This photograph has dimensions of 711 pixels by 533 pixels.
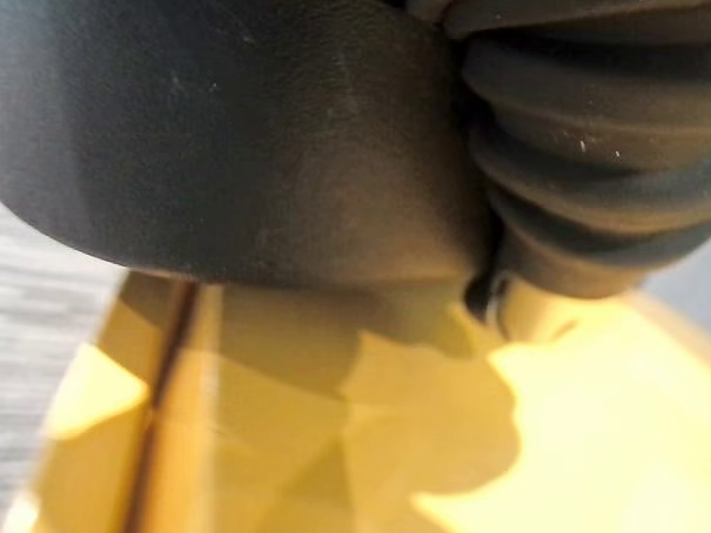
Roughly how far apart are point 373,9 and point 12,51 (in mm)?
69

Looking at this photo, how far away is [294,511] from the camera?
8.1 cm

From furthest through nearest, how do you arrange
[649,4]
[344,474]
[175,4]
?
[344,474]
[175,4]
[649,4]

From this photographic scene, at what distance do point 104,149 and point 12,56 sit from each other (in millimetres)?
22

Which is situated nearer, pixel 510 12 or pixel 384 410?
pixel 510 12

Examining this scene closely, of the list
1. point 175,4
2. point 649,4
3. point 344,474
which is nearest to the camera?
point 649,4

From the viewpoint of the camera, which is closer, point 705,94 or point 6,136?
point 705,94

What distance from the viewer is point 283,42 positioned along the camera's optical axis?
6.5cm

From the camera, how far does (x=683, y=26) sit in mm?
42

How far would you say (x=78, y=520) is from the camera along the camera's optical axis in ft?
0.258

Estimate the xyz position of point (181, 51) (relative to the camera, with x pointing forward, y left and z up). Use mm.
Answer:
(69, 32, 40)

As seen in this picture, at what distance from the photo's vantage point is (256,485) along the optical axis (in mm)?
83

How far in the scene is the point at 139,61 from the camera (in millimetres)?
70

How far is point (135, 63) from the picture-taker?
71mm

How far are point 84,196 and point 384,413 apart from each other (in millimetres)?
92

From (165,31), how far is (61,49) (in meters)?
0.021

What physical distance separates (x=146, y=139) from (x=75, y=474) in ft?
0.262

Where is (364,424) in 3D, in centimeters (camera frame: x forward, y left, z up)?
(9.9, -0.3, -4.4)

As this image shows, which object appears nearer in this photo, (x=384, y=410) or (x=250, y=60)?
(x=250, y=60)

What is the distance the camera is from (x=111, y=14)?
0.065 meters

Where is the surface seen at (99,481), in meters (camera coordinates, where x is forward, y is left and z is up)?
(0.086, 0.061, -0.052)

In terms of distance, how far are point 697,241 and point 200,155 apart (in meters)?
0.093

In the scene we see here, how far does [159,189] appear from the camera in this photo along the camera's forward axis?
7.9 centimetres
